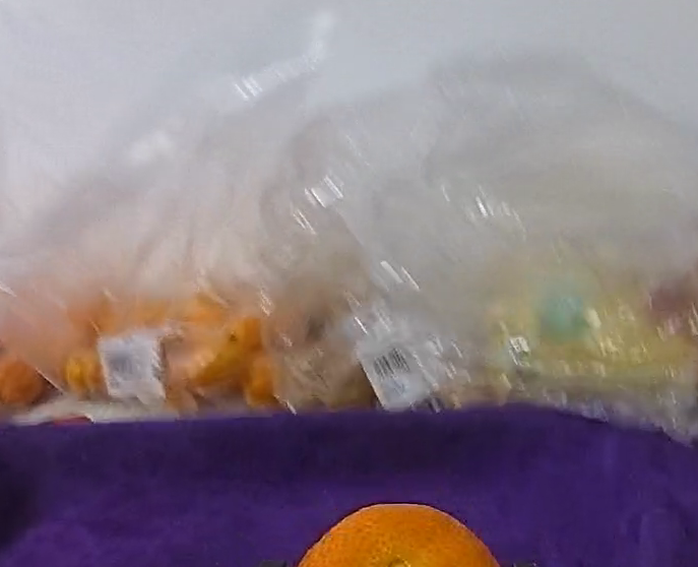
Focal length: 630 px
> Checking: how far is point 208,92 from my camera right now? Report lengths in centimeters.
28 cm.
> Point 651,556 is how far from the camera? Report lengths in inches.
7 in.
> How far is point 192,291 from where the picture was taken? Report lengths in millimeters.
329 mm.
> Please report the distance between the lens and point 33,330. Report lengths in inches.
13 in.
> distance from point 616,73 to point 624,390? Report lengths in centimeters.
22 cm.
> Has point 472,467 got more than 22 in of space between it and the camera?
Nope.
